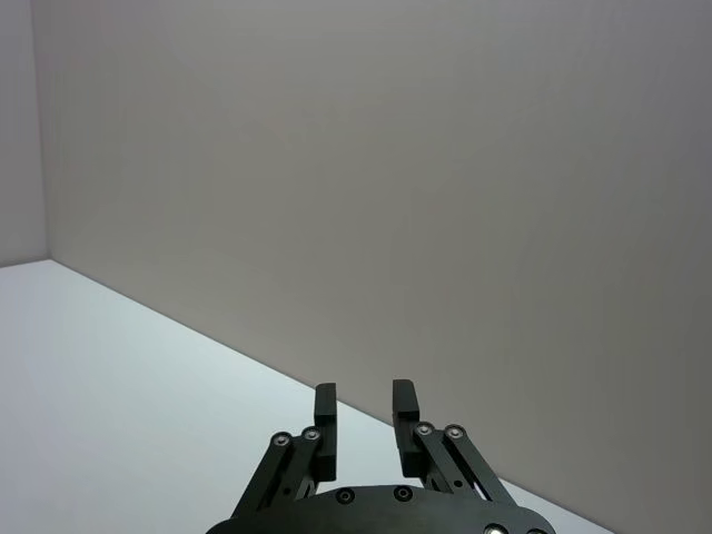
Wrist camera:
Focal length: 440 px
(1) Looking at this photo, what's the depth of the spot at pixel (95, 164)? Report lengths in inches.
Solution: 24.6 in
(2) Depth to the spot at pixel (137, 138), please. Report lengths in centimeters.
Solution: 57.2 cm
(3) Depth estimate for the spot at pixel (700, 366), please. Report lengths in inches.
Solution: 13.7 in
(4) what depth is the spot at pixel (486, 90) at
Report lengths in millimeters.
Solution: 376 mm
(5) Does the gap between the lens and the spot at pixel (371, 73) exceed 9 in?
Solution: Yes
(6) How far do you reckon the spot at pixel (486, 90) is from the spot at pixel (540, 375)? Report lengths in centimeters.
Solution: 26.4 cm
